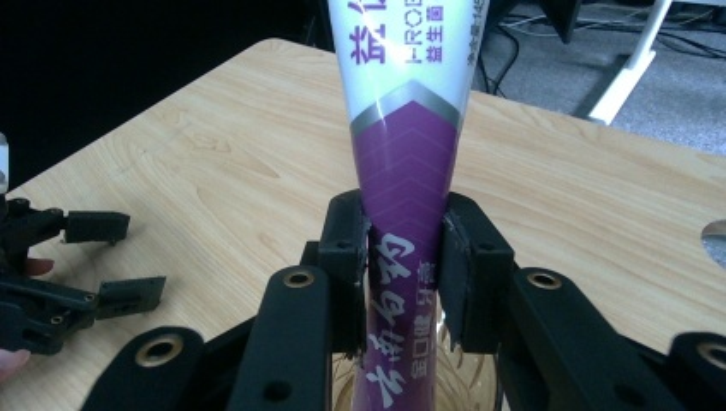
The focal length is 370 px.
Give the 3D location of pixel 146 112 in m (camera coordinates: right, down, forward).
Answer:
(-0.263, -0.113, 0.450)

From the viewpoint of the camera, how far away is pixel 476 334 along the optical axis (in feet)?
0.260

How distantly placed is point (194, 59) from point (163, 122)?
2.642 ft

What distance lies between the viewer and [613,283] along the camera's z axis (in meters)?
0.227

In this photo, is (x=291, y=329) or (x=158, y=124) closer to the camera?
(x=291, y=329)

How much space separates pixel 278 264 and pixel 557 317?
233 millimetres

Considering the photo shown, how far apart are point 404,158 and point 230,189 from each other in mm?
285

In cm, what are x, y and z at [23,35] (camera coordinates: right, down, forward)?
(-69.6, -34.9, 76.1)

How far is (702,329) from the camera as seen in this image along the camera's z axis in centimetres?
20.3

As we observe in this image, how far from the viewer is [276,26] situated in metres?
1.340

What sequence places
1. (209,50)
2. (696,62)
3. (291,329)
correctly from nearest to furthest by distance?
(291,329)
(209,50)
(696,62)

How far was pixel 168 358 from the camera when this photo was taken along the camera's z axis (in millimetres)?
57

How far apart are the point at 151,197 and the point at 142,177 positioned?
0.123 feet

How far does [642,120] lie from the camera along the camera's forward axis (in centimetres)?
116.8

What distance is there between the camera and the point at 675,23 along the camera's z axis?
1.511 meters

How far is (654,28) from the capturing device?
120.3cm

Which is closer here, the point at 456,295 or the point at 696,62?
the point at 456,295

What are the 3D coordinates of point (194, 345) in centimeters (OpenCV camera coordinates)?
(-2.7, 2.2, 5.9)

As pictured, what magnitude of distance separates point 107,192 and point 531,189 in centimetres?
38.4

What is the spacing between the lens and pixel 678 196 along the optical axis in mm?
263

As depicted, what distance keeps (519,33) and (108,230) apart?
1798 millimetres

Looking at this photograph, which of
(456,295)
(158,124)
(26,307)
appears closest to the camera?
(456,295)

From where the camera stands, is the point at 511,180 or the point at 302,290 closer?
the point at 302,290
